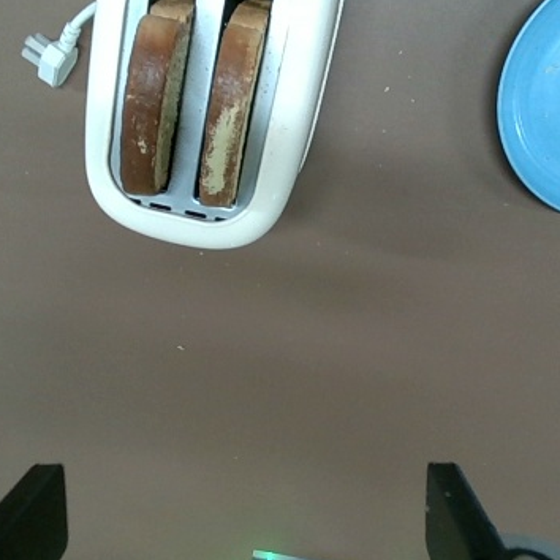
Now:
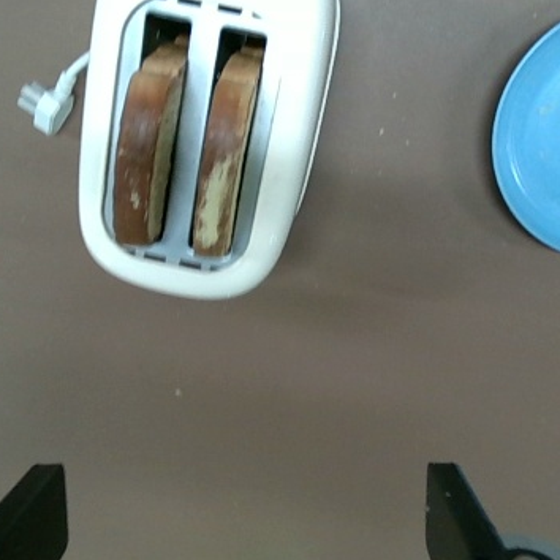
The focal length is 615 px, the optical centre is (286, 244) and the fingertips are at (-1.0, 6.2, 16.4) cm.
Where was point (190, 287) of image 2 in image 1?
[195, 236]
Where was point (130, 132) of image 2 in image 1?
[138, 77]
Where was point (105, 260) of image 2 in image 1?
[111, 208]
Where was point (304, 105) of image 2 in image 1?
[311, 54]
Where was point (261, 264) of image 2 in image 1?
[266, 214]
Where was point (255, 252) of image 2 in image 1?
[260, 202]
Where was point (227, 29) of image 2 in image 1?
out of view
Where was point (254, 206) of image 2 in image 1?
[260, 156]
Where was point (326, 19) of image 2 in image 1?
out of view
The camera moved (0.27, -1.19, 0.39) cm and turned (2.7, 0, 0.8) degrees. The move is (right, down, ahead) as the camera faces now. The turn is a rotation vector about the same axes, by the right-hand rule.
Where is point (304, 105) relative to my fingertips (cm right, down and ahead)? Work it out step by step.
In image 1: (311, 54)
Lens distortion: small
With the camera's turn undone = (311, 54) rotated by (-2.7, 0, -0.8) degrees = (308, 85)
Parallax in y = 85 - 105 = -20 px
Pixels from centre = 85 - 244 = -159 px
Depth = (focal length * move down - pixels from centre * move ahead) / parallax = (615 * (-1.19) - (-159) * 0.39) / (-20) = (-731.85 - (-62.01)) / (-20) = -669.84 / (-20) = 33.5 cm
Right of the camera = (x - centre x) * depth / focal length = (304 - 286) * 33.5 / 615 = 1.0 cm
Down from the camera = (y - centre y) * depth / focal length = (105 - 244) * 33.5 / 615 = -7.6 cm
Offset = (right, down, depth) - fingertips = (1.0, -7.6, 33.5) - (-1.0, 6.2, 16.4) = (2.0, -13.8, 17.1) cm
Between the fingers? no
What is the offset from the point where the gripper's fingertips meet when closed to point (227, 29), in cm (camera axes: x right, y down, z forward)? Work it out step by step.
In image 1: out of view, so can't triangulate
Depth ≈ 32.9 cm
Right of the camera = (x - centre x) * depth / focal length = (227 - 286) * 32.9 / 615 = -3.2 cm
Down from the camera = (y - centre y) * depth / focal length = (29 - 244) * 32.9 / 615 = -11.5 cm
Offset = (right, down, depth) - fingertips = (-3.2, -11.5, 32.9) - (-1.0, 6.2, 16.4) = (-2.2, -17.7, 16.5) cm
Between the fingers? no
